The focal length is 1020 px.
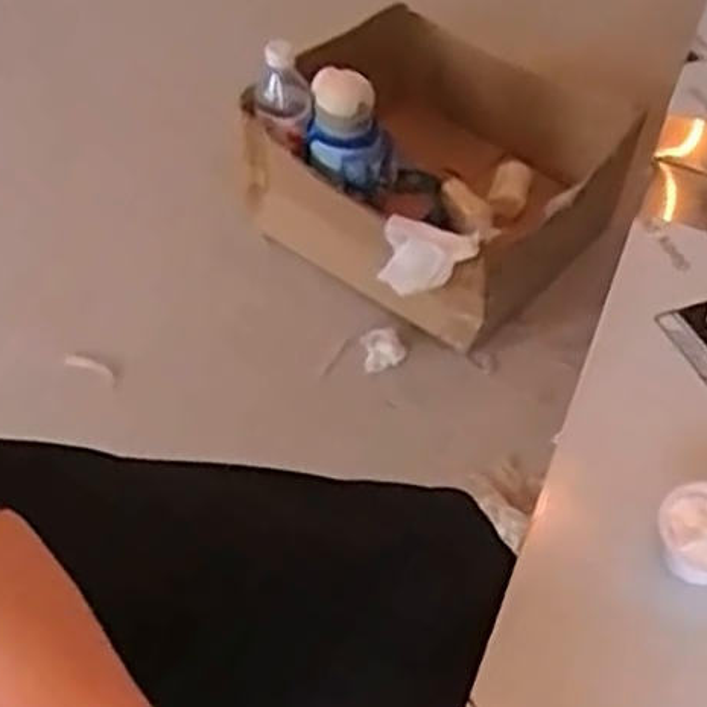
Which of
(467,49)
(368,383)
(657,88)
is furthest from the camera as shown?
(467,49)

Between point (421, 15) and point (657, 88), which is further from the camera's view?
point (421, 15)

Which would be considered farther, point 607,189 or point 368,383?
point 607,189

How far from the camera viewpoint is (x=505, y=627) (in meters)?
0.491

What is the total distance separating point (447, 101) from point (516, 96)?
121 mm

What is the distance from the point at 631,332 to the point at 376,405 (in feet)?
1.932

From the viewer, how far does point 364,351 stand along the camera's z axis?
1.210 m

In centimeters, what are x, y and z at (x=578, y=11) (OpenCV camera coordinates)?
(29.5, -44.1, 137.8)

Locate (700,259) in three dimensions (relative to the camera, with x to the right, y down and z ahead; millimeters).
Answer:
(226, -61, 667)

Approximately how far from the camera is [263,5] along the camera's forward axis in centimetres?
177.2

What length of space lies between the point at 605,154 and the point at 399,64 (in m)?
0.360

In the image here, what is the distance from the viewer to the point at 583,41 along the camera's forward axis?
1.384 m

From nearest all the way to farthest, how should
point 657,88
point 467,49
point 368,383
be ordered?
point 368,383 → point 657,88 → point 467,49

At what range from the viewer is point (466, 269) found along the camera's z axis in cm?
111.1

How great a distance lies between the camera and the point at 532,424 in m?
1.154

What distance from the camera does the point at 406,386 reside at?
1.210m

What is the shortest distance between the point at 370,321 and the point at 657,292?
24.42 inches

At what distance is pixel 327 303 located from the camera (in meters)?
1.272

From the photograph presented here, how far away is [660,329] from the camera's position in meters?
0.625

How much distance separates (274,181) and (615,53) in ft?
1.552

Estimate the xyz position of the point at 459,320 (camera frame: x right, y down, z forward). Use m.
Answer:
(0.126, -0.038, 1.207)

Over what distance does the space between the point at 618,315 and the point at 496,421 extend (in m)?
0.543
